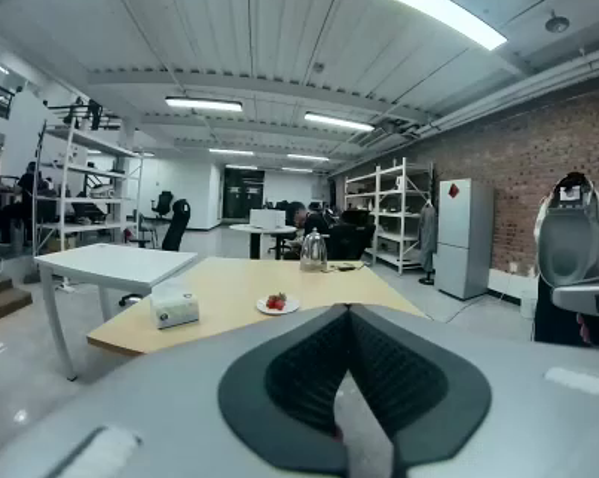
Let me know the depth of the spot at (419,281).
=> 313.4 cm from the camera.
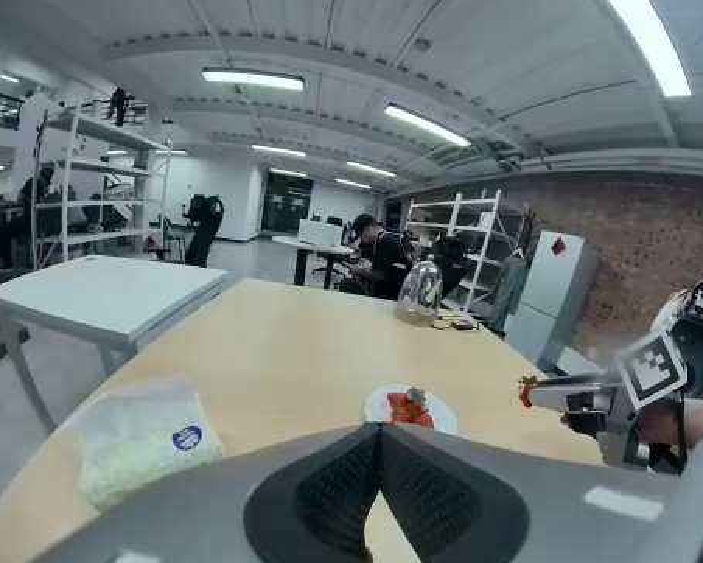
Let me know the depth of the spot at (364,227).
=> 191.1 cm from the camera.
